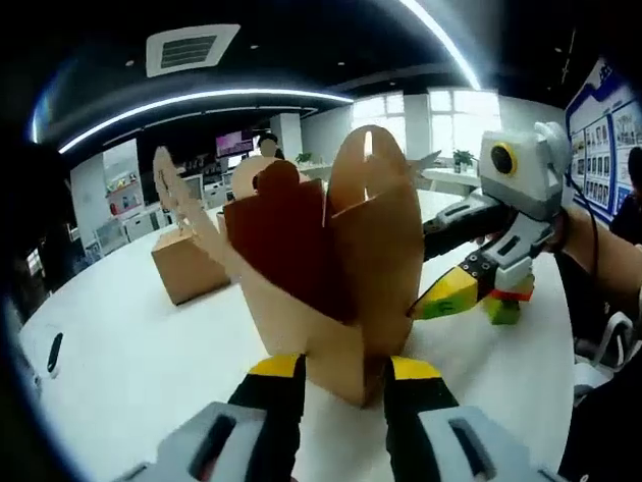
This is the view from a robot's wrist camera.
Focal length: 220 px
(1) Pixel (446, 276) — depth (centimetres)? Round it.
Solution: 12 cm
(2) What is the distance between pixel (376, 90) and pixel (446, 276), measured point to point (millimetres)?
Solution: 5388 mm
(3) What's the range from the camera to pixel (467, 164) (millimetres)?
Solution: 2317 mm
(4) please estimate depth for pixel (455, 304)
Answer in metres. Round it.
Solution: 0.11 m
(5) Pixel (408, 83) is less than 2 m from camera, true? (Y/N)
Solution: N
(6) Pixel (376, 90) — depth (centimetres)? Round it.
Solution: 400 cm
